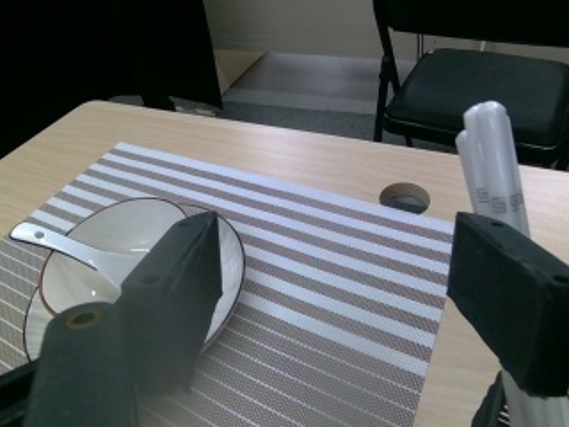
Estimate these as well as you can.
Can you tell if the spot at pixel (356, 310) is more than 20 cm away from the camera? yes
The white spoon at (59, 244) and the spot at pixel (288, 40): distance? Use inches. 59.3 in
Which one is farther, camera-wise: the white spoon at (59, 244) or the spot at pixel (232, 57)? the spot at pixel (232, 57)
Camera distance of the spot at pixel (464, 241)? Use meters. 0.090 m
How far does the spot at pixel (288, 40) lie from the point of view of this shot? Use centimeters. 159.6 cm
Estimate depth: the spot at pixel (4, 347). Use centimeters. 33.6 cm
